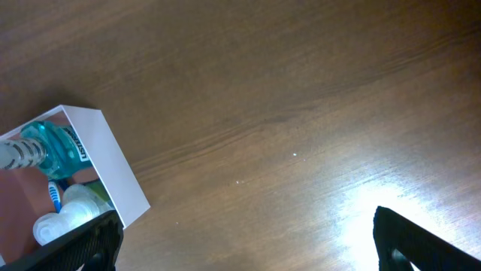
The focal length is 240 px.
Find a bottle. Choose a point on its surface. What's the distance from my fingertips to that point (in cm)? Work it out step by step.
Where the fingertips would meet: pixel (237, 224), depth ≈ 9.5 cm
Bottle: pixel (47, 149), depth ≈ 28.4 cm
Ahead = object depth − fingertip depth = 28.4 − 9.5 = 18.9 cm
Right of the fingertips ≈ -22.4 cm
Down from the fingertips ≈ -1.8 cm
Total distance = √(ahead² + right² + down²) = √(18.9² + (-22.4)² + (-1.8)²) = 29.4 cm
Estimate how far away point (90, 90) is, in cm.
42.2
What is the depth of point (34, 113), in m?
0.42
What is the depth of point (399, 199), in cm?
41.4
